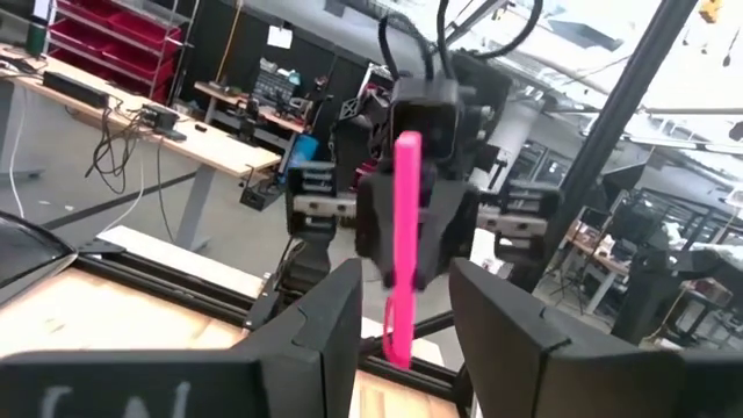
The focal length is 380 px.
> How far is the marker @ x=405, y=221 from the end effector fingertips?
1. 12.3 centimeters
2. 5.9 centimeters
2
